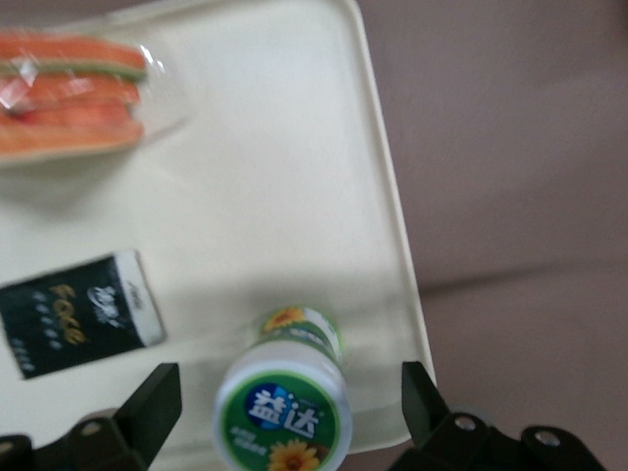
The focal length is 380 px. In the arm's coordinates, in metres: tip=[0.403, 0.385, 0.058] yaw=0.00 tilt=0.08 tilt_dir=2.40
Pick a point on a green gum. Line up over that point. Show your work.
Green gum: at (283, 408)
Where the gripper would land: (294, 365)
Error right in the picture ≈ -0.003 m
Error up in the picture ≈ -0.009 m
Picture right, in the arm's axes = (cos(yaw), sin(yaw)) = (cos(0.00), sin(0.00)) = (1.000, 0.000)
Picture up, in the arm's axes = (-sin(yaw), cos(yaw)) = (0.000, 1.000)
Move = error right · picture right + error up · picture up = -0.003 · (1.000, 0.000) + (-0.009) · (0.000, 1.000) = (-0.003, -0.009) m
New position = tip + move = (0.403, 0.385) + (-0.003, -0.009) = (0.400, 0.376) m
Distance to move = √((-0.003)² + (-0.009)²) = 0.009 m
Lined up to begin with (within 0.02 m)? 0.009 < 0.02, so yes
